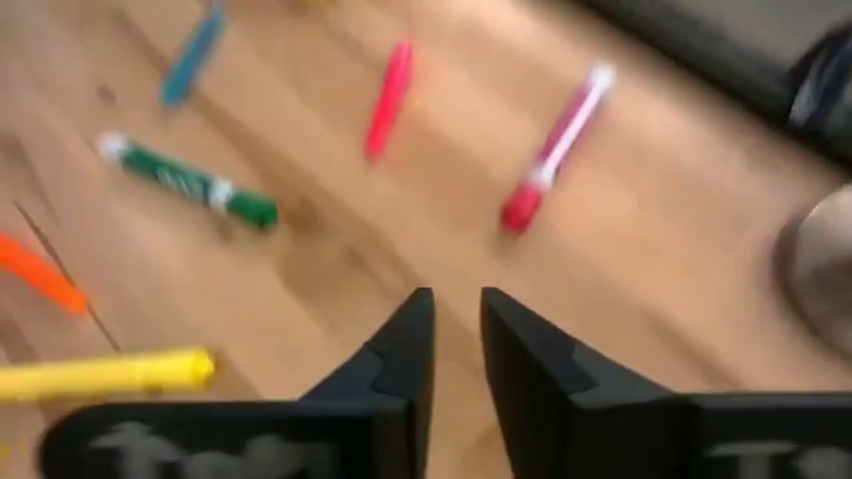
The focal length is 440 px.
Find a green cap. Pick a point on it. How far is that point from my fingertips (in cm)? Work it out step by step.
Where the fingertips would meet: at (465, 309), depth ≈ 10.9 cm
Green cap: at (253, 206), depth ≈ 23.8 cm
Ahead = object depth − fingertip depth = 23.8 − 10.9 = 12.9 cm
Right of the fingertips ≈ -10.4 cm
Down from the fingertips ≈ -3.4 cm
Total distance = √(ahead² + right² + down²) = √(12.9² + (-10.4)² + (-3.4)²) = 16.9 cm
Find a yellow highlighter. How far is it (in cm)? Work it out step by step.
Location: (173, 370)
Edge pixels: (105, 358), (108, 392)
Size in the image = √((108 − 105)² + (392 − 358)²) = 34 px
Real size ≈ 1.7 cm
Distance from the camera = focal length × real size ÷ size in the image = 440 × 1.7 ÷ 34 = 22.0 cm
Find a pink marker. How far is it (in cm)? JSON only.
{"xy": [522, 205], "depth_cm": 23.2}
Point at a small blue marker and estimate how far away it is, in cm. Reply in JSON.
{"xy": [179, 84], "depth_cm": 28.8}
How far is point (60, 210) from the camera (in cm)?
25.9
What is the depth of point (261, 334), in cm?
22.7
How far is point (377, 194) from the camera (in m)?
0.254
